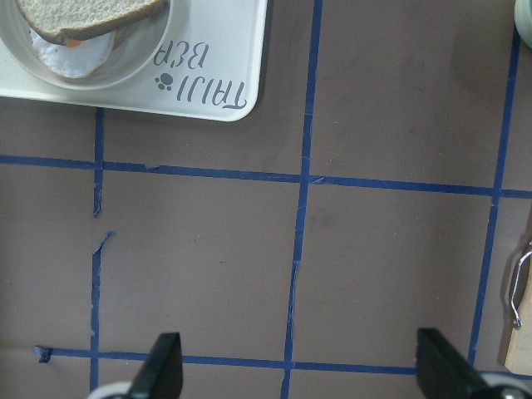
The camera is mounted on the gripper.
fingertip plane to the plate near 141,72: 30.5 centimetres.
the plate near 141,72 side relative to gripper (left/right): Left.
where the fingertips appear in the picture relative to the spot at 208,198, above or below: Below.
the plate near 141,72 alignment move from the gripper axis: 15.8 centimetres left and 17.1 centimetres up.
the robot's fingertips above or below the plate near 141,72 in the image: Below.
